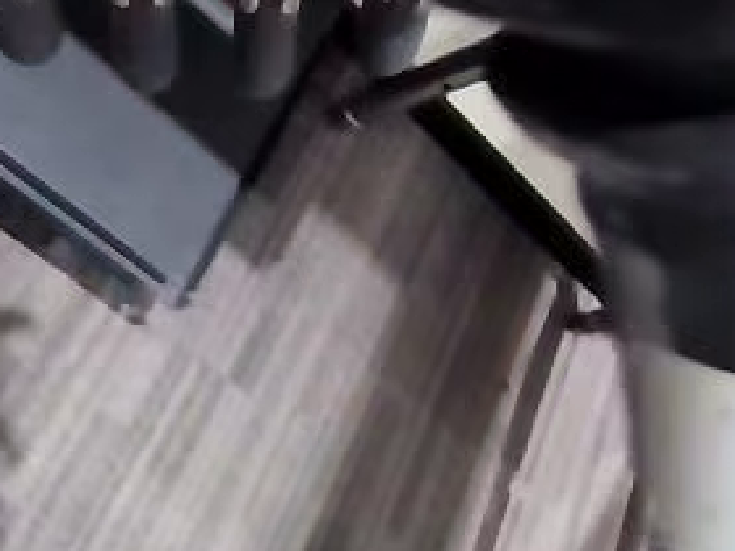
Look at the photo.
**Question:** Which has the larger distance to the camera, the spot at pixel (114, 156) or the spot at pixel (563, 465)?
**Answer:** the spot at pixel (563, 465)

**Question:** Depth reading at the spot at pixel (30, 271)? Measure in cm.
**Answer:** 62.4 cm

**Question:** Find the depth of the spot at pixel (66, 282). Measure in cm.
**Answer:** 64.3 cm

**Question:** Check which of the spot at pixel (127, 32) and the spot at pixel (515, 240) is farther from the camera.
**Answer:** the spot at pixel (515, 240)

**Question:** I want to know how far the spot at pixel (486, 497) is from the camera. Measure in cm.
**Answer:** 91.2 cm

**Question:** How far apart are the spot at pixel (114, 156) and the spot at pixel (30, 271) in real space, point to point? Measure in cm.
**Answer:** 16.0 cm

